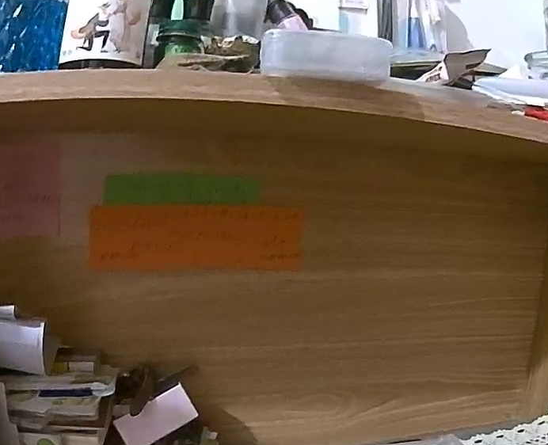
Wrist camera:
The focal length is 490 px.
> Depth reading at the spot at (x=509, y=395)? Report lengths in millimetres. A rough figure will do. Digits only.
558
> Which is more close to camera, the spot at (x=494, y=55) or the spot at (x=180, y=211)?
spot at (x=180, y=211)
> What distance is there between the spot at (x=139, y=13) and the spot at (x=180, y=211)? Report lengths in millimetres. A rough figure will do. Digits only.
223
> From where this photo was taken, how far away is the spot at (x=139, y=13)? Report lengths in millimetres. A rough figure will do. Digits only.
259
> For this image, determine the depth of the spot at (x=386, y=1). Report lengths in millimetres. A rough figure will do. Digits only.
426
